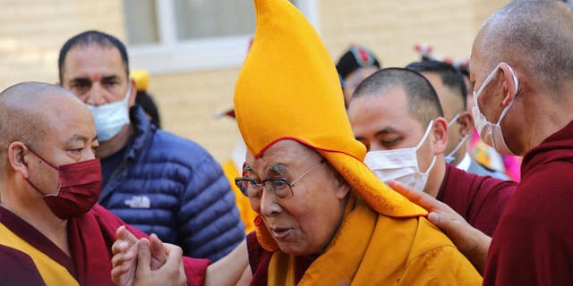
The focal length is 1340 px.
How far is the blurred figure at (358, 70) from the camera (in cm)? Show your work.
Edges: (380, 64), (345, 104)
Physical size ~ 33.4 cm
Apparent size = sqrt((380 - 345)**2 + (104 - 64)**2) = 53 px
Depth = focal length * physical size / apparent size = 1340 * 33.4 / 53 = 844.5 cm
